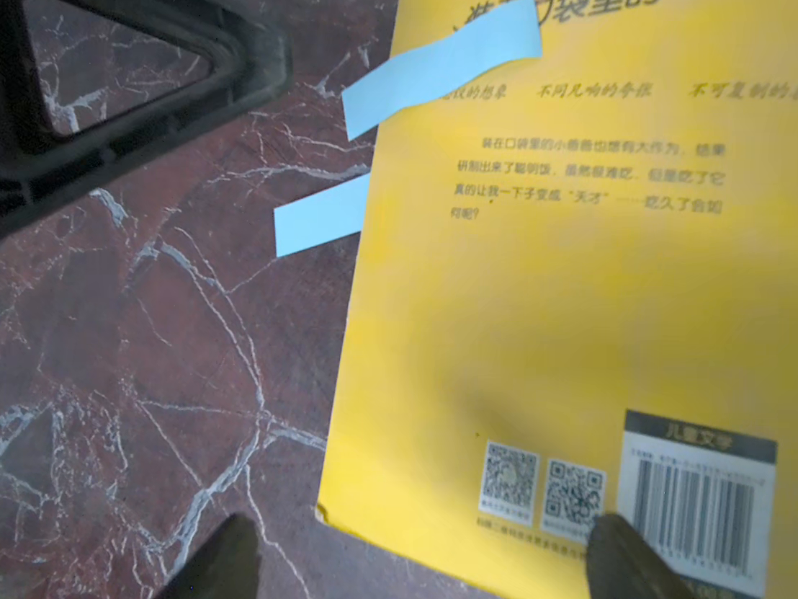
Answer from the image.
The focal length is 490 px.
### Say the depth of the light blue sticky note at [501, 36].
[A] 156 millimeters
[B] 248 millimeters
A

### Tell me if the light blue sticky note at [501, 36] is further right than the fingers.
[A] No
[B] Yes
B

### The yellow book — how far ahead of the fingertips along the approach axis?
[A] 53 millimeters
[B] 228 millimeters
[C] 110 millimeters
[D] 473 millimeters
A

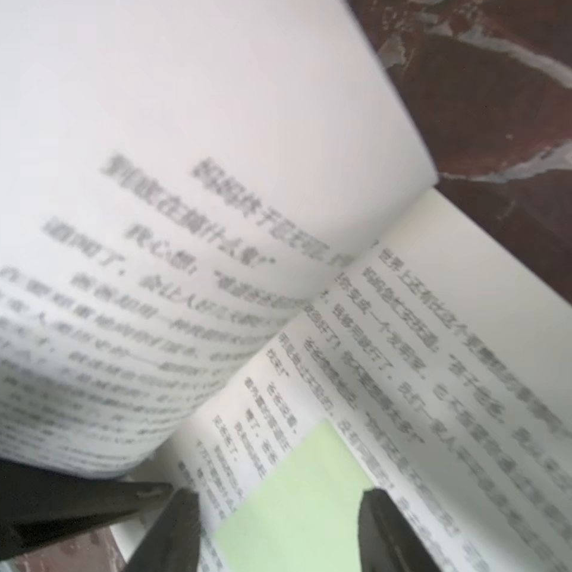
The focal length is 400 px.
### Say the depth of the green sticky note.
[A] 284 millimeters
[B] 72 millimeters
[C] 37 millimeters
[D] 143 millimeters
D

### Tell me if the book is further right than the fingers.
[A] No
[B] Yes
A

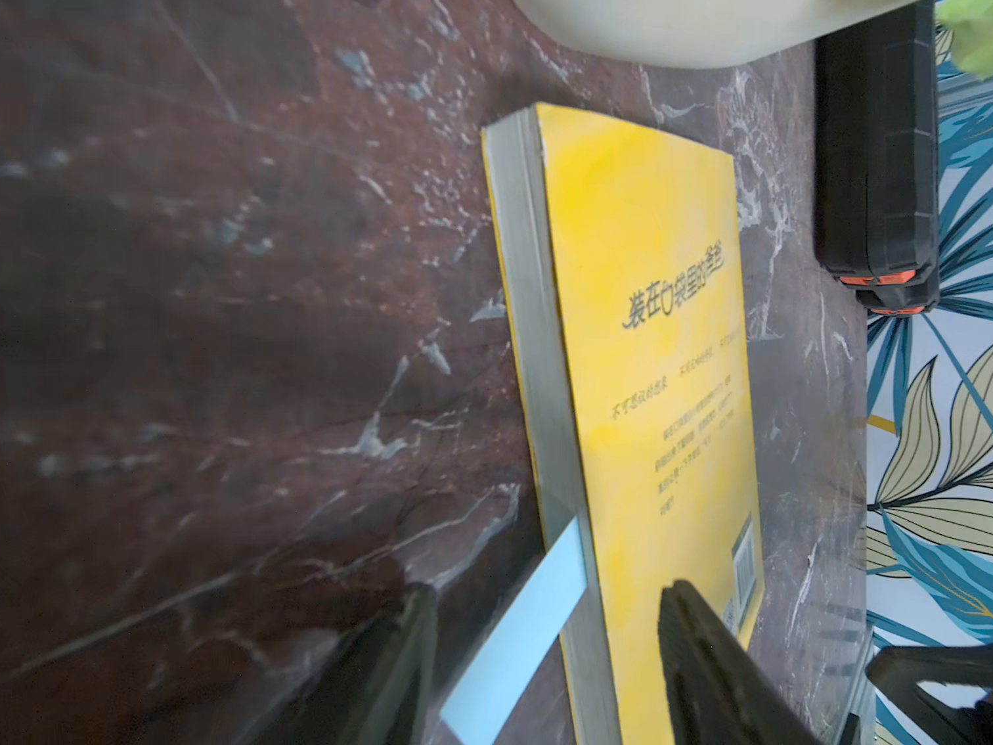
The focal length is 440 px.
### Say the depth of the blue strip at [496, 677].
[A] 31 millimeters
[B] 100 millimeters
[C] 56 millimeters
B

### Tell me if the book is further right than the fingers.
[A] Yes
[B] No
A

